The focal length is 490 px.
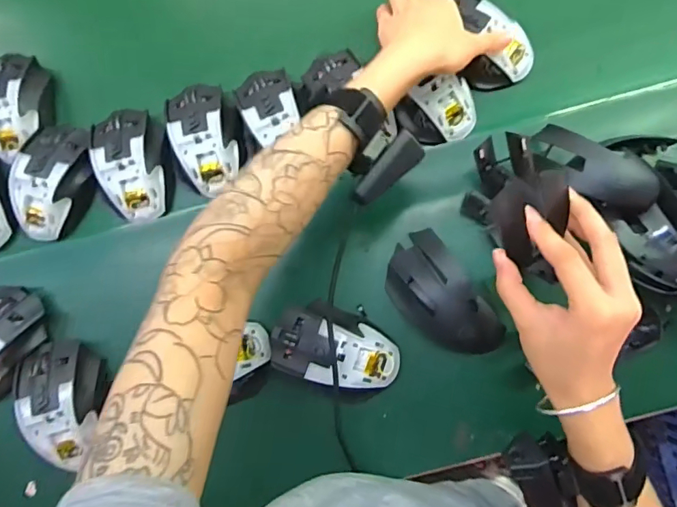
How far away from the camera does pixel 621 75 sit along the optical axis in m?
0.496

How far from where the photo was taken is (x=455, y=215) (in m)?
0.476

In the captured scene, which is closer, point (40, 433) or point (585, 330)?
point (585, 330)

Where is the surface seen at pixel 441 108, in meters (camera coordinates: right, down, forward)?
(0.101, -0.141, 0.473)

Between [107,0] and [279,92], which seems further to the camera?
[107,0]

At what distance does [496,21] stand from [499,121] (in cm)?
9.6

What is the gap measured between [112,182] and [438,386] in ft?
1.221

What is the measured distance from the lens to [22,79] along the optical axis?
531 mm

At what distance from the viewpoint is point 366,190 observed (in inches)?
15.56

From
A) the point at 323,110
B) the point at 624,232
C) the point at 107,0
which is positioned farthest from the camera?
the point at 107,0

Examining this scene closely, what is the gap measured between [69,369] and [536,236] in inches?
16.62

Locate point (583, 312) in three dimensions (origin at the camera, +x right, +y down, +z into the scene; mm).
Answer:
(153, 37, 298)

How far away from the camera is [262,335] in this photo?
46.6 cm

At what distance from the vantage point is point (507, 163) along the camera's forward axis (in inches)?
17.54

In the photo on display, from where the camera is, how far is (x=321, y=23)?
2.336 feet

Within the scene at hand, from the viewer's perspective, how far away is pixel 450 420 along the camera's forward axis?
44.7 centimetres

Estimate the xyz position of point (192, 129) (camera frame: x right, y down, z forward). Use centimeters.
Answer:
(-14.2, -12.2, 49.2)

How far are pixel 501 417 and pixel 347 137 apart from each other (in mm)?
285

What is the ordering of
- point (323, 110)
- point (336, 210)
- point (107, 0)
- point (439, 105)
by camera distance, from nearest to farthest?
point (323, 110)
point (439, 105)
point (336, 210)
point (107, 0)

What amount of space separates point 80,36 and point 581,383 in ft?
2.259

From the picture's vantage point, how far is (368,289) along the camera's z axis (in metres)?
0.474

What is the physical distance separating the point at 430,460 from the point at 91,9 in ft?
2.178

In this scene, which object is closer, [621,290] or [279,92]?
[621,290]
